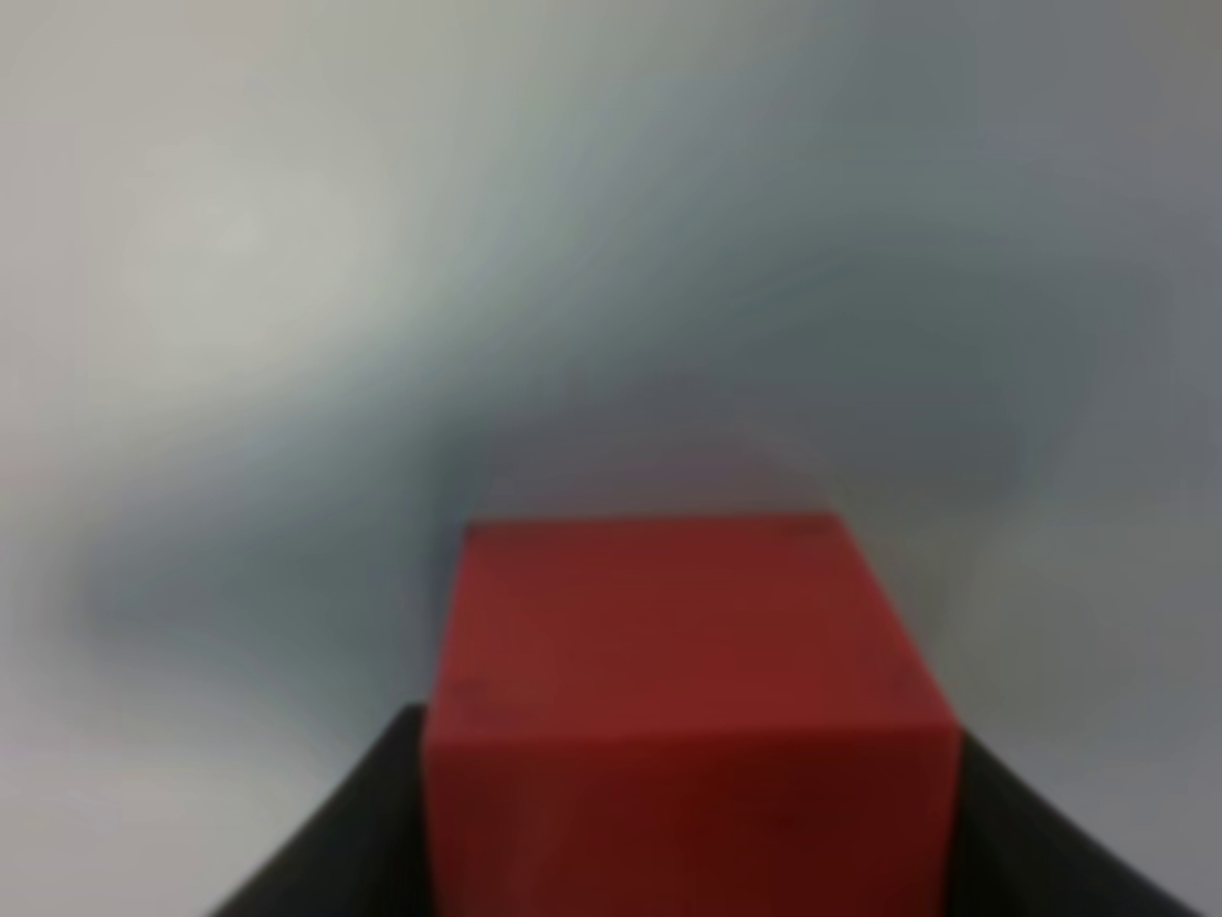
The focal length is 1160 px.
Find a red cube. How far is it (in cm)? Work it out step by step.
Pixel: (688, 707)
Edge pixels: (428, 715), (951, 715)
Apparent size = 951 - 428 = 523 px
Actual size ~ 4.7 cm
Distance = focal length * actual size / apparent size = 1160 * 4.7 / 523 = 10.4 cm
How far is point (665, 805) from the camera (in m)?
0.105
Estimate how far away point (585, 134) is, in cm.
12.3
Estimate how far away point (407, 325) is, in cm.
12.9
